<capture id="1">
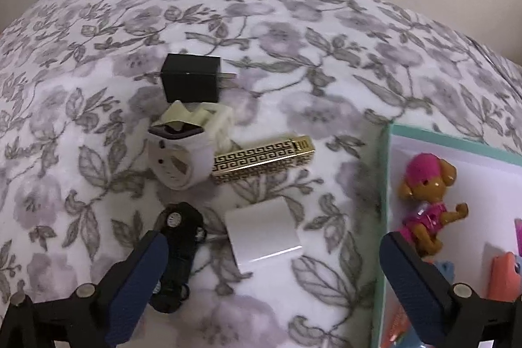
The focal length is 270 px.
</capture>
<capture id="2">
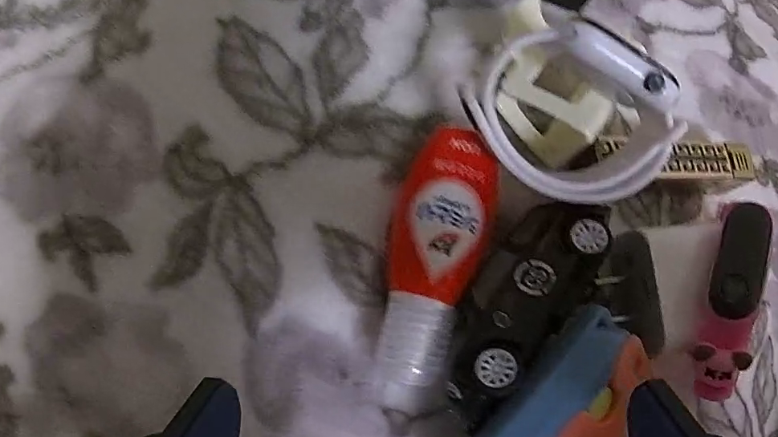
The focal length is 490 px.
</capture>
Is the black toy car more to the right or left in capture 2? Right.
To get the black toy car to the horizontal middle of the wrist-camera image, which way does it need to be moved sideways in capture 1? Right.
